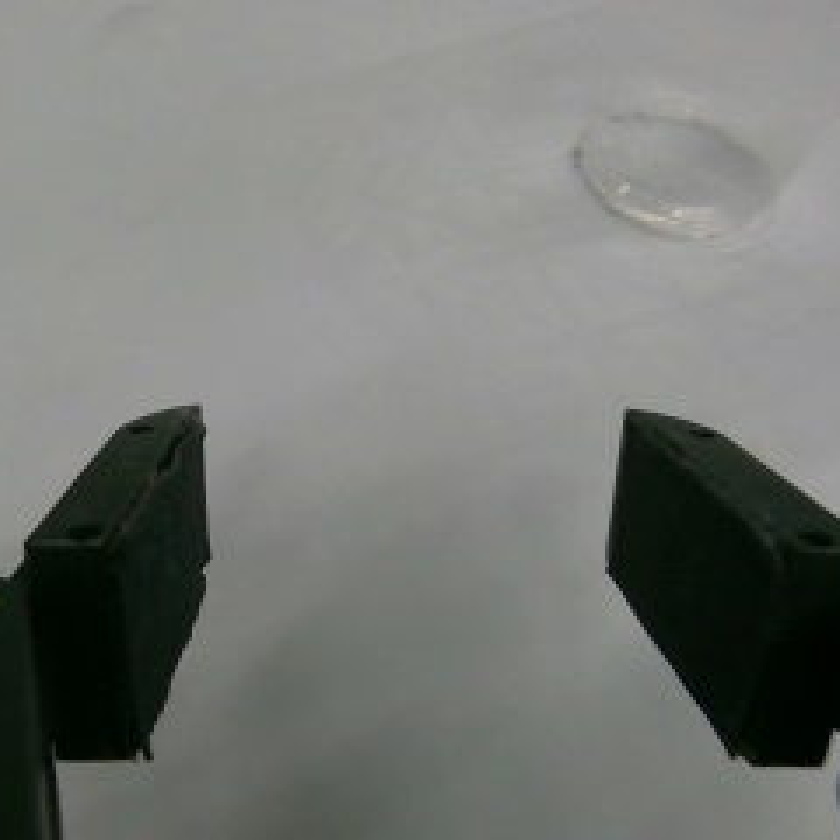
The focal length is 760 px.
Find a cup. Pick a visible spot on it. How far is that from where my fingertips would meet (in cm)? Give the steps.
Where the fingertips would meet: pixel (401, 471), depth ≈ 11.4 cm
Cup: pixel (673, 169), depth ≈ 19.0 cm
Forward = object depth − fingertip depth = 19.0 − 11.4 = 7.6 cm
Right of the fingertips ≈ 7.5 cm
Down from the fingertips ≈ -7.1 cm
Distance = √(forward² + right² + down²) = √(7.6² + 7.5² + (-7.1)²) = 12.8 cm
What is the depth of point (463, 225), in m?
0.179
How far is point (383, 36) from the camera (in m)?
0.221
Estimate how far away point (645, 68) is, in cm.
21.6
